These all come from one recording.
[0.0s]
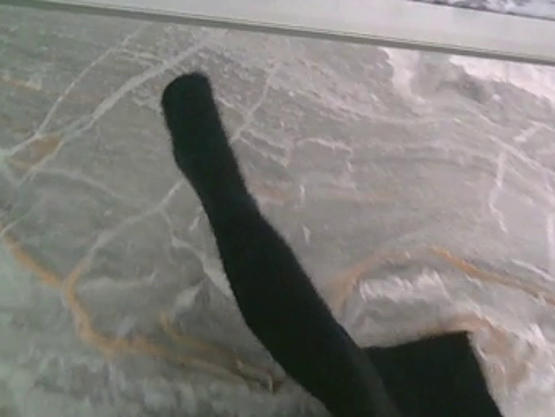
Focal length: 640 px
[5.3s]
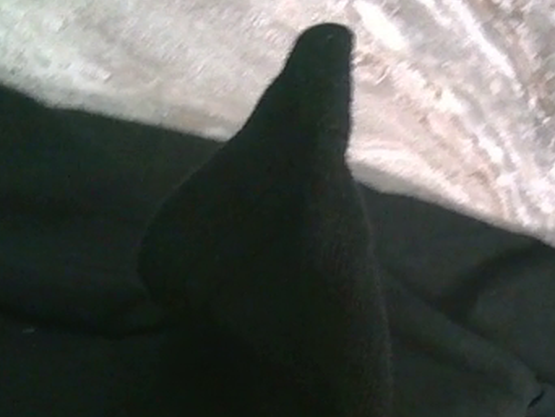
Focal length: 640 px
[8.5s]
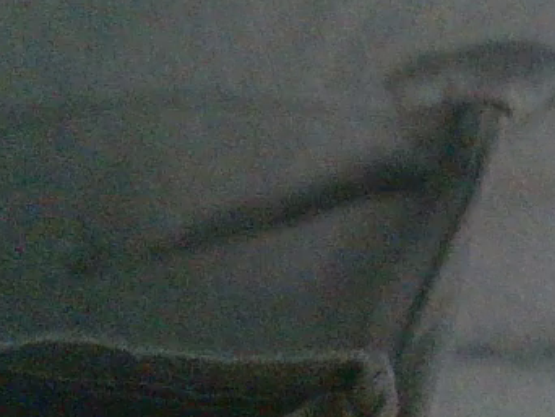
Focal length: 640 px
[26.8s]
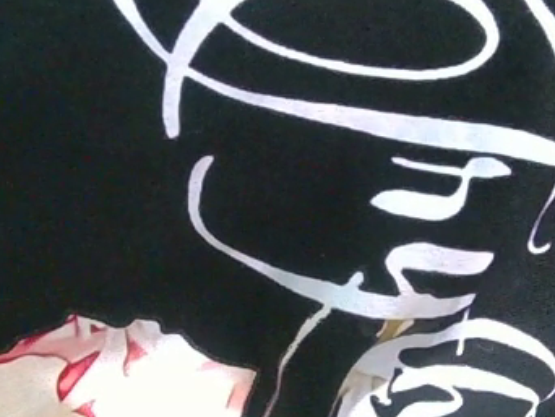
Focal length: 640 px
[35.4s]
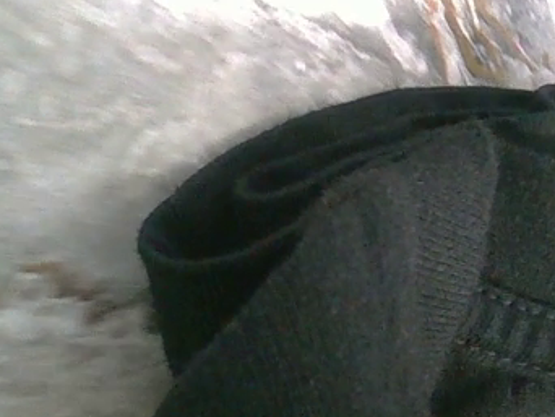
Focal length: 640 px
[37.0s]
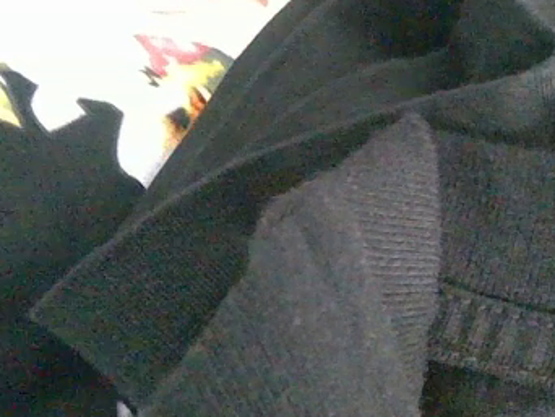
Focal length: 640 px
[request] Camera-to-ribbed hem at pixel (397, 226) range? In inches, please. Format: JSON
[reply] {"estimate_in": 3}
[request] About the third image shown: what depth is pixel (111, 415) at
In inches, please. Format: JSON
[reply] {"estimate_in": 6}
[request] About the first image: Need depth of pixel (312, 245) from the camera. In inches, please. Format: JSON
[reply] {"estimate_in": 10}
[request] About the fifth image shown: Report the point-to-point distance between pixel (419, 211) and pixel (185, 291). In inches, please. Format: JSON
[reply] {"estimate_in": 1}
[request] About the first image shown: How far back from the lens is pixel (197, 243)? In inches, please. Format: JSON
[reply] {"estimate_in": 10}
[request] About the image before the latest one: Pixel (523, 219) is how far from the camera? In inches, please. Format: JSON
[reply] {"estimate_in": 3}
